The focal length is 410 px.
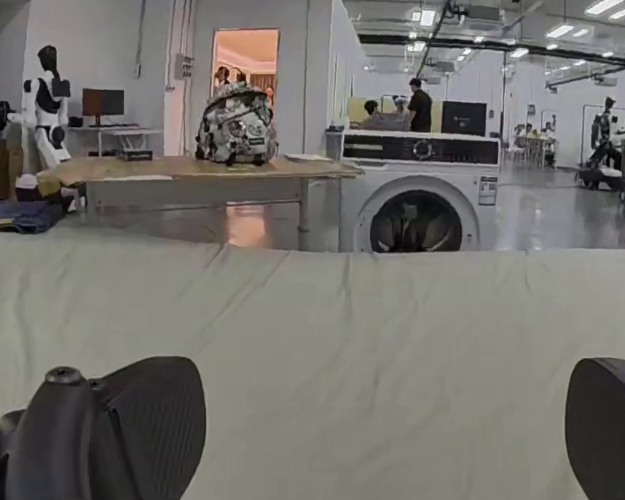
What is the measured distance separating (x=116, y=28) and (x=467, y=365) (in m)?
6.723

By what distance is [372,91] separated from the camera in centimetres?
784.8

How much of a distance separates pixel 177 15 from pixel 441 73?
5.029 m

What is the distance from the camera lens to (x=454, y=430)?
1.322 ft

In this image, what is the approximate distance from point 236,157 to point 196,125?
18.640 ft

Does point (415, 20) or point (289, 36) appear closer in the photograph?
point (289, 36)

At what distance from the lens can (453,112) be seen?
730.4cm

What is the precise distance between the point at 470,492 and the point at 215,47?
7095 mm

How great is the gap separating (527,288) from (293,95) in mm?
6052

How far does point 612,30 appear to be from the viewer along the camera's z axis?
19.336 ft

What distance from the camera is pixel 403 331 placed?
0.614m

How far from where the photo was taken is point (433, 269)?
86.9 cm

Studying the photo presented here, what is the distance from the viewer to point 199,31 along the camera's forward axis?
20.116 ft

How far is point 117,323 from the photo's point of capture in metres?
0.615

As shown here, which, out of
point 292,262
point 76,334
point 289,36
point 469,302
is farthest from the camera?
point 289,36

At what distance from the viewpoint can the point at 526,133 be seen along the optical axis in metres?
6.728

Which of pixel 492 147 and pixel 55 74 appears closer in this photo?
pixel 492 147

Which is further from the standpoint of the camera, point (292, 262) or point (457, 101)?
point (457, 101)

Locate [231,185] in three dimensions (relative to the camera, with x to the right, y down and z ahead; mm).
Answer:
(-247, -187, 1231)

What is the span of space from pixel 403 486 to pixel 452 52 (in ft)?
27.058

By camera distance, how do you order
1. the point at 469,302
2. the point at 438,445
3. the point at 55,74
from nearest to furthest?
the point at 438,445
the point at 469,302
the point at 55,74

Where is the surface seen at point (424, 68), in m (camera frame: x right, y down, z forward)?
(2.150, -3.545, 7.349)

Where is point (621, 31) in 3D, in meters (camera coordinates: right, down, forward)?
(6.115, -4.175, 5.812)
